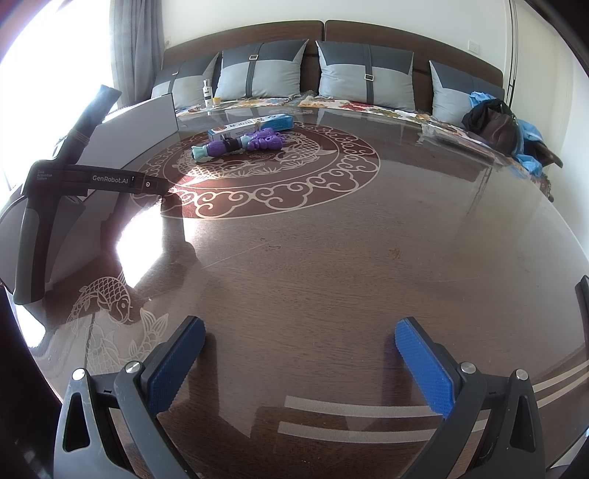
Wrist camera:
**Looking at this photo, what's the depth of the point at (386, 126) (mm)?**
Around 405 mm

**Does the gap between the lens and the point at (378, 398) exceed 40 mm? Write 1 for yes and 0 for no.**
1

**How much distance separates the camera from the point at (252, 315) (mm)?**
Around 121 mm

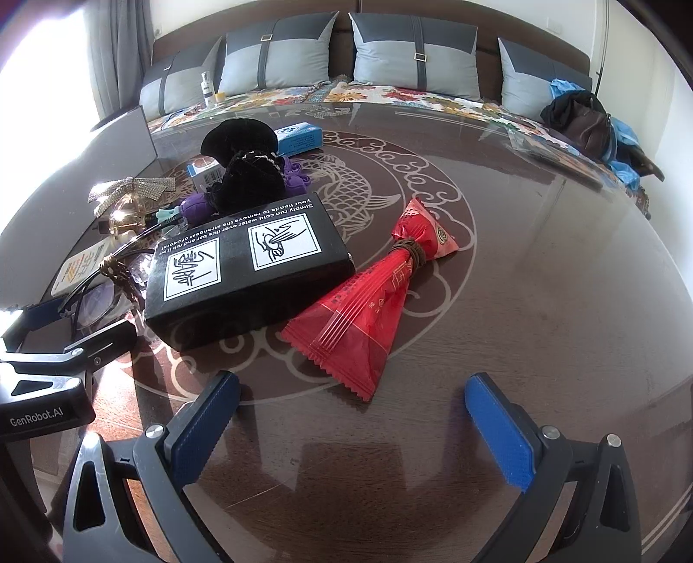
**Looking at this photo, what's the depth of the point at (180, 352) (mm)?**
Around 121 mm

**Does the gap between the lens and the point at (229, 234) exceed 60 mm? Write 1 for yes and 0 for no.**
1

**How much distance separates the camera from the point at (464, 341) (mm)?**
Around 126 mm

